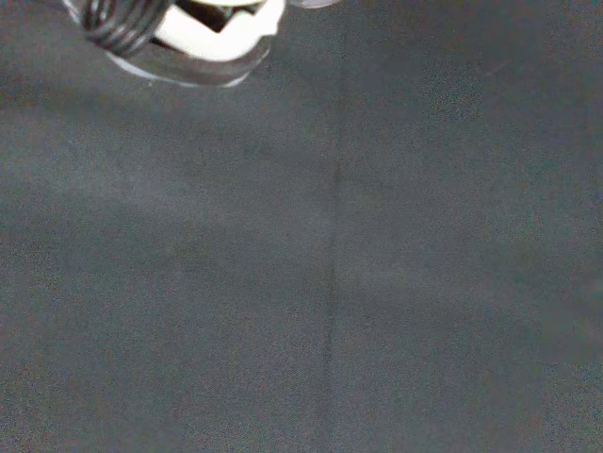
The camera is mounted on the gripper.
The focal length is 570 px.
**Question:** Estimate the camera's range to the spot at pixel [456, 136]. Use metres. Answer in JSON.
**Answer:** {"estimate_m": 0.401}

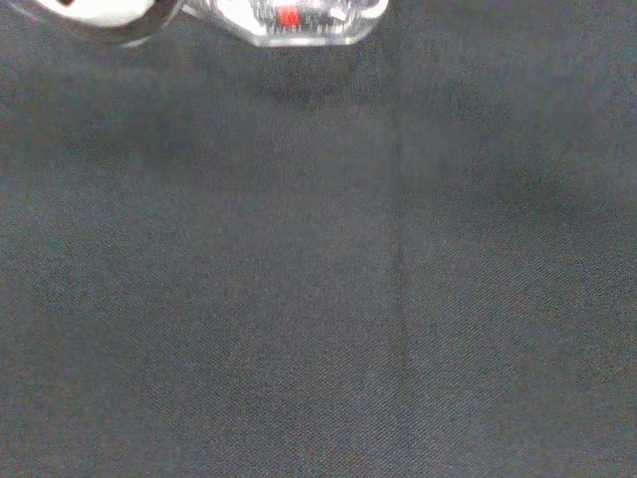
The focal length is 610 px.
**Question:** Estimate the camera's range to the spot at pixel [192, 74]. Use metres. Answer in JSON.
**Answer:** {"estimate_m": 0.203}

